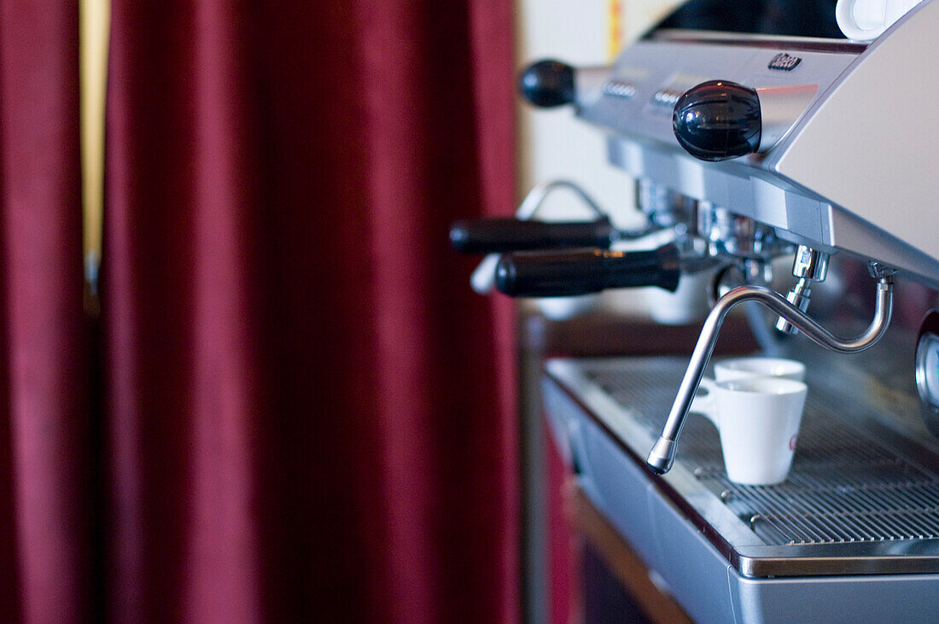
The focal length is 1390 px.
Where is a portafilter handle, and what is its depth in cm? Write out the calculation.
Pixel: (586, 271)
Endpoints: (496, 276), (679, 266)
Span in the image = √((679 − 496)² + (276 − 266)²) = 183 px
Real span ≈ 12.8 cm
Distance from the camera = focal length × real span ÷ span in the image = 1390 × 12.8 ÷ 183 = 97.2 cm
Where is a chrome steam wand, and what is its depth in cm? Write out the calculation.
Pixel: (781, 309)
Endpoints: (646, 461), (892, 271)
Span in the image = √((892 − 646)² + (461 − 271)²) = 311 px
Real span ≈ 18.5 cm
Distance from the camera = focal length × real span ÷ span in the image = 1390 × 18.5 ÷ 311 = 82.7 cm
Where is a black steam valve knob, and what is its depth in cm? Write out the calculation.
Pixel: (719, 120)
Endpoints: (672, 120), (761, 120)
Span in the image = 761 − 672 = 89 px
Real span ≈ 5.1 cm
Distance from the camera = focal length × real span ÷ span in the image = 1390 × 5.1 ÷ 89 = 79.7 cm
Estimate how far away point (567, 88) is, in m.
1.194
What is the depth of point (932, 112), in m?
0.751
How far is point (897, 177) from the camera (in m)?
0.753
